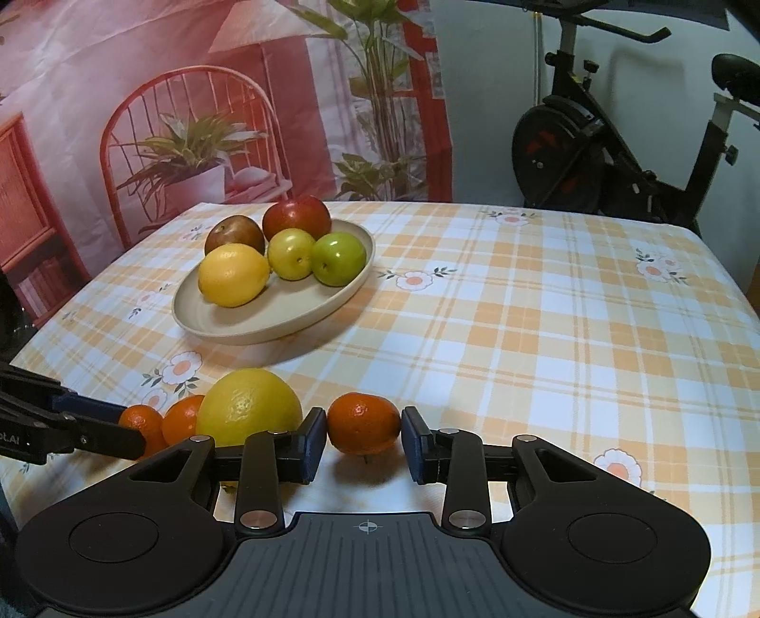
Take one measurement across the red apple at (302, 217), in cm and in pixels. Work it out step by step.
Physical size ≈ 6.8 cm
Edges: (262, 218), (330, 217)
Size in pixels = sqrt((330 - 262)^2 + (218 - 217)^2) = 68 px
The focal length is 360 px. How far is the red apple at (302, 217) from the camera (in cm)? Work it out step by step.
Distance from the camera = focal length * physical size / size in pixels = 360 * 6.8 / 68 = 36.0 cm
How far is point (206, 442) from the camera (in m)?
0.09
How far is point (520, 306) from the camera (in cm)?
25.2
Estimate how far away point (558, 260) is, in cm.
29.2
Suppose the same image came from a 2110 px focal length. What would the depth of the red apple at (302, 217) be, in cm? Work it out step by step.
Distance from the camera = focal length * physical size / size in pixels = 2110 * 6.8 / 68 = 211.0 cm
